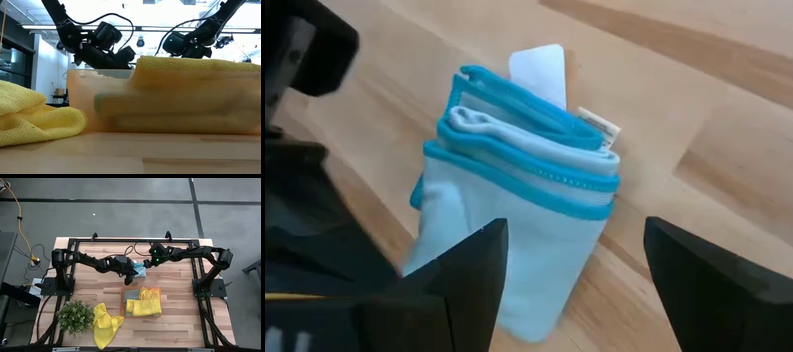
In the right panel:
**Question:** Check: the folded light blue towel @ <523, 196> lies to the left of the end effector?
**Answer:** Yes

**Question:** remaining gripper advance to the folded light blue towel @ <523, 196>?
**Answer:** 1.5 in

